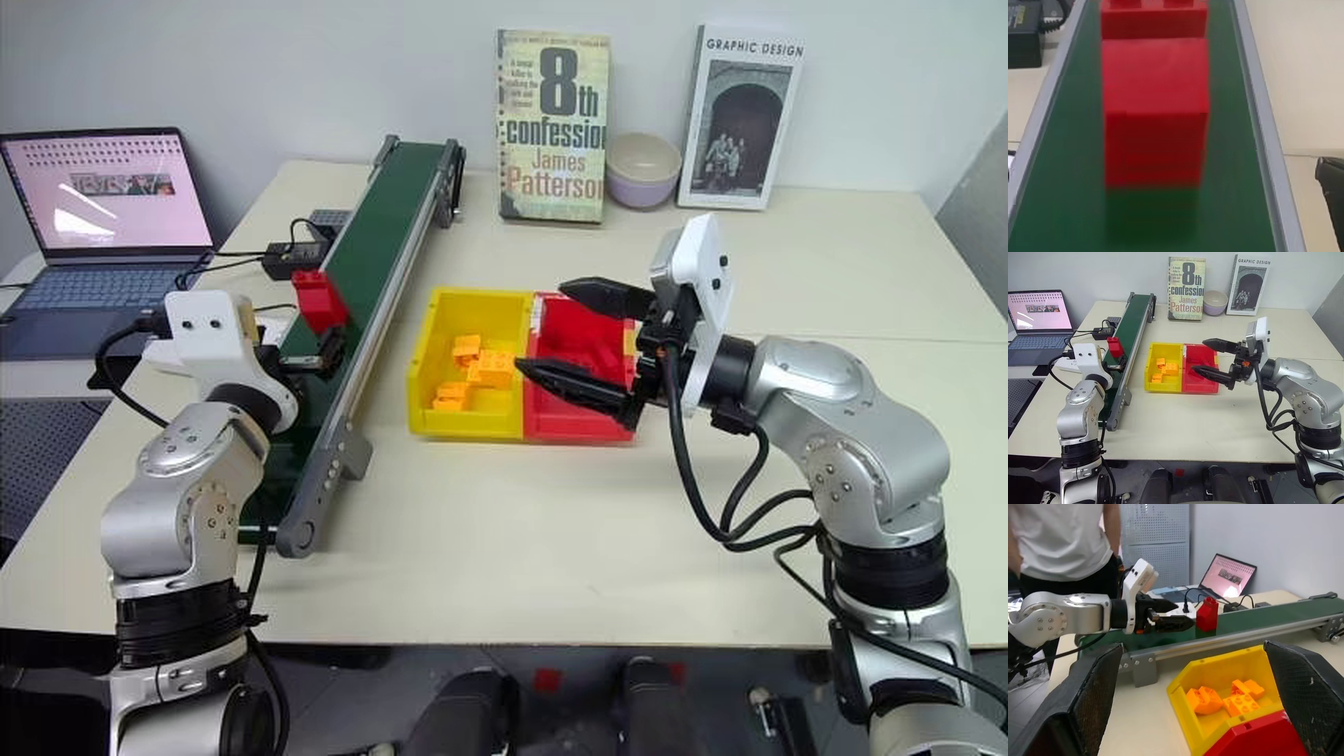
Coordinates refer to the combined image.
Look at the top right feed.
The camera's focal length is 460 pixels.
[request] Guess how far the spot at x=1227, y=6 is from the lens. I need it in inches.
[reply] It's 10.2 inches away.
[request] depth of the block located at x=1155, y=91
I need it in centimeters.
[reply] It's about 13.3 centimeters away.
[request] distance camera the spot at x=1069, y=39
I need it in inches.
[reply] I'd say 8.7 inches.
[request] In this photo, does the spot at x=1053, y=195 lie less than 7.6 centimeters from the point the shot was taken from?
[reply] No.
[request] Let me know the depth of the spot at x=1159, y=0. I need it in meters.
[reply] It's roughly 0.137 meters from the lens.
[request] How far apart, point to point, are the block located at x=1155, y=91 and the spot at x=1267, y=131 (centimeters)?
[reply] roughly 5.9 centimeters
